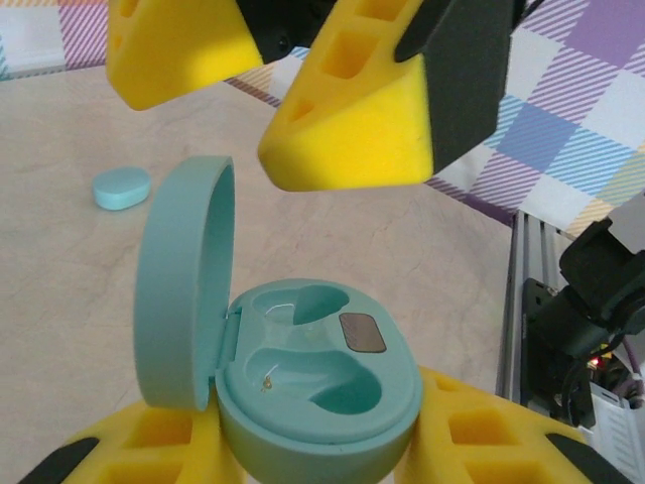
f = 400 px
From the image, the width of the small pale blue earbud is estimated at 0.06 m.
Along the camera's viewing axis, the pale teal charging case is 0.08 m out.
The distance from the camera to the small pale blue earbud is 0.40 m.
